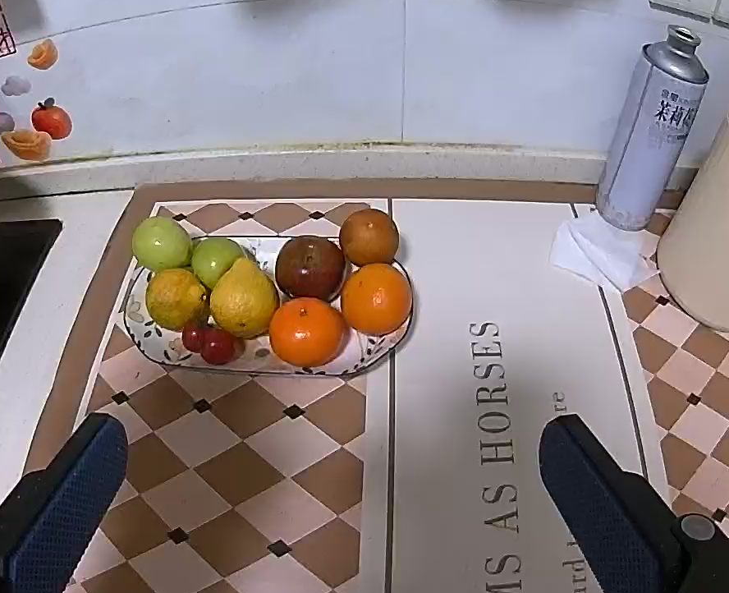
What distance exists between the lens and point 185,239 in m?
0.470

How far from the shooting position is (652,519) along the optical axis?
0.073 metres

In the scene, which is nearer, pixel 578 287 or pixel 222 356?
pixel 222 356

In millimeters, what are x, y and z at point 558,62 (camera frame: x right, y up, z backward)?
(216, 251, -485)

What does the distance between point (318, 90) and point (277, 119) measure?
6.2 centimetres

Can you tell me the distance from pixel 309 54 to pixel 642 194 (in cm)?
40.0

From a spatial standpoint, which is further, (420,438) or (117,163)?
(117,163)

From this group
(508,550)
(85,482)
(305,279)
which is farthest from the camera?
(305,279)

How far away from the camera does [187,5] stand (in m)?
0.434

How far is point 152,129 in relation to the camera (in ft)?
1.836

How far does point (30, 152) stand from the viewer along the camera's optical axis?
1.882ft

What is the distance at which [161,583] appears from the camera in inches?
13.01

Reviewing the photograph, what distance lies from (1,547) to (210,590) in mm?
333

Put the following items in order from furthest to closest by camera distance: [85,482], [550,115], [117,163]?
[117,163] > [550,115] > [85,482]

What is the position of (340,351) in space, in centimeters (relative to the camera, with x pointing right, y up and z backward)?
(-2.1, -4.9, -45.1)

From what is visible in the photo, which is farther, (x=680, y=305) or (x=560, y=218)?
(x=560, y=218)

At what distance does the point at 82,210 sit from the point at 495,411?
1.824 feet

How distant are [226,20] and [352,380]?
379 millimetres

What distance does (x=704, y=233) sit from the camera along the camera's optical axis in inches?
16.76

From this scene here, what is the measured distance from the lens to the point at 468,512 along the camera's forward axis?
0.372m

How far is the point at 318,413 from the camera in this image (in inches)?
16.81

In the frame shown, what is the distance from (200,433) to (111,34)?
42.7cm

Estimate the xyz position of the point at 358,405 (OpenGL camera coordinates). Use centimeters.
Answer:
(-0.5, -9.3, -43.1)
